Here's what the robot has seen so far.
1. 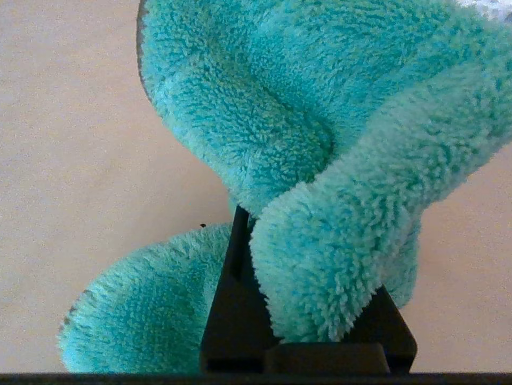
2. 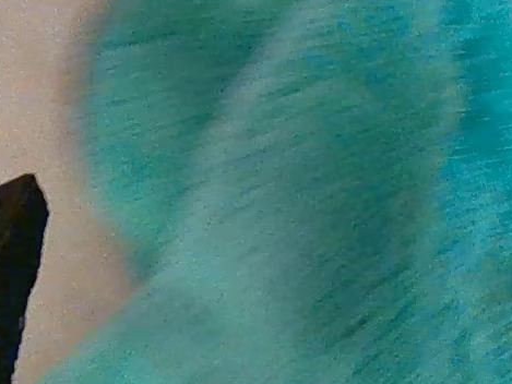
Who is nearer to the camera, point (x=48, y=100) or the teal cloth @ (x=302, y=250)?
The teal cloth @ (x=302, y=250) is closer to the camera.
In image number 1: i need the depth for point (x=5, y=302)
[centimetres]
Around 14.8 cm.
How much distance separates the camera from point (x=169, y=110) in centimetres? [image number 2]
About 18.2 cm from the camera.
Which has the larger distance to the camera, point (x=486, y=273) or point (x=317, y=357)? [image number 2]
Point (x=486, y=273) sits farther back.
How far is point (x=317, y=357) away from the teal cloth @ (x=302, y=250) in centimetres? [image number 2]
Roughly 2.1 cm in a straight line.
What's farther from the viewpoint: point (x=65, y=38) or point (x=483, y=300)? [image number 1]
point (x=65, y=38)
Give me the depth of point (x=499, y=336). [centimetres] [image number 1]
It's about 18.3 cm away.
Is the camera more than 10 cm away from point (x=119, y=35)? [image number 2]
yep
